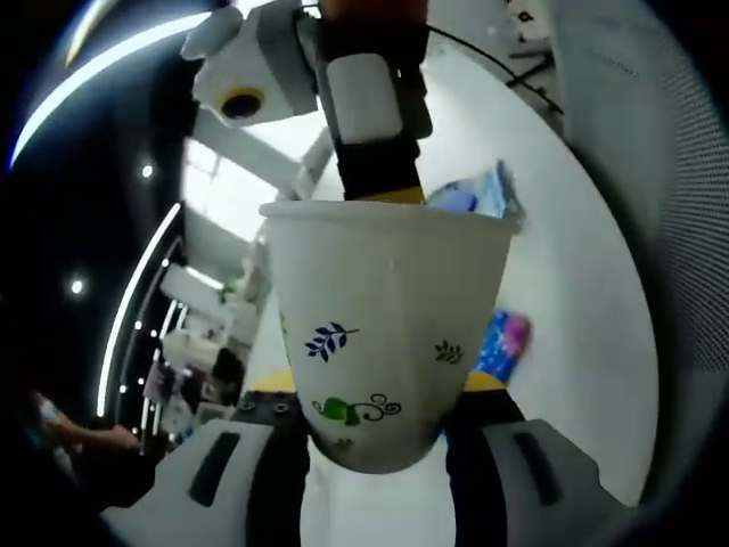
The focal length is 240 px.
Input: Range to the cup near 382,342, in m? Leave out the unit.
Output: 0.057
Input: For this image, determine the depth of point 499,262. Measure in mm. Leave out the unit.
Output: 60
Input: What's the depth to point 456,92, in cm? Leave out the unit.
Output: 50.8
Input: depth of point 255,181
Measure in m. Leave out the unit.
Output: 3.030
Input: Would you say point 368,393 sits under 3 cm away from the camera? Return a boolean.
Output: false
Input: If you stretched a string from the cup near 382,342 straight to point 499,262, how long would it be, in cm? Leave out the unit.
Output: 3.8
